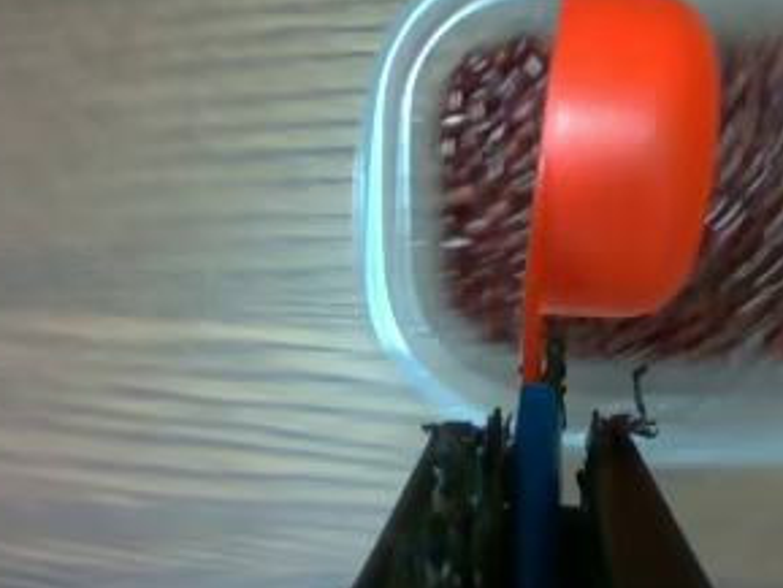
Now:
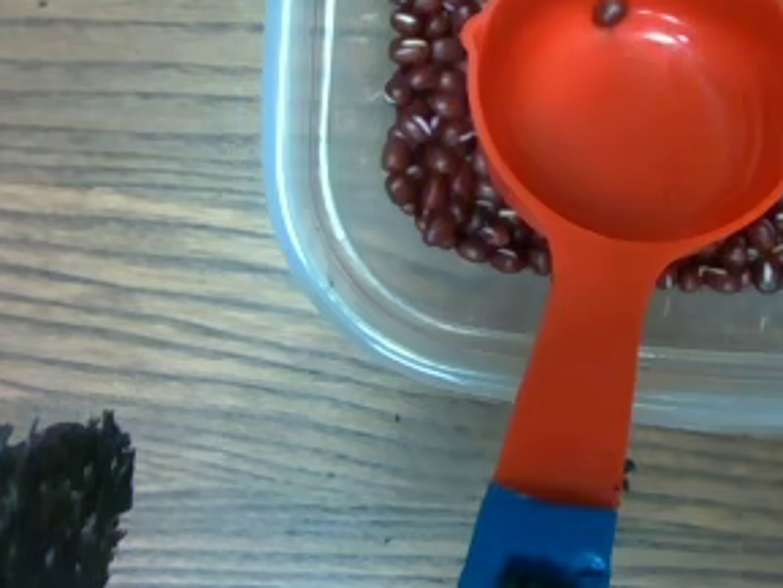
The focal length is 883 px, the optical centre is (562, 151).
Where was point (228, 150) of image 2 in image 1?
[307, 281]
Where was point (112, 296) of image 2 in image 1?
[213, 410]
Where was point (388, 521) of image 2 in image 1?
out of view
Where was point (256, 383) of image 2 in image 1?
[334, 476]
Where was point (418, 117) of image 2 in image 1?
[465, 239]
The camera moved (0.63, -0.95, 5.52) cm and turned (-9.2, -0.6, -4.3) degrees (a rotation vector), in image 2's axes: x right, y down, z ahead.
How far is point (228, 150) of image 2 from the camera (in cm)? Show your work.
In image 1: (307, 281)
Lens distortion: small
Without the rotation = (307, 281) rotated by (9.2, 0.6, 4.3) degrees = (316, 119)
Parallax in x = 316 - 228 = 88 px
Pixels from centre = 316 - 562 = -246 px
Depth = (focal length * move right - pixels from centre * move ahead) / parallax = (883 * 0.63 - (-246) * 5.52) / 88 = (556.29 - (-1357.92)) / 88 = 1914.21 / 88 = 21.8 cm
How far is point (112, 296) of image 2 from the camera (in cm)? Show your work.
In image 1: (213, 410)
Lens distortion: small
Without the rotation = (213, 410) rotated by (9.2, 0.6, 4.3) degrees = (222, 236)
Parallax in x = 222 - 112 = 110 px
Pixels from centre = 222 - 562 = -340 px
Depth = (focal length * move right - pixels from centre * move ahead) / parallax = (883 * 0.63 - (-340) * 5.52) / 110 = (556.29 - (-1876.8)) / 110 = 2433.09 / 110 = 22.1 cm
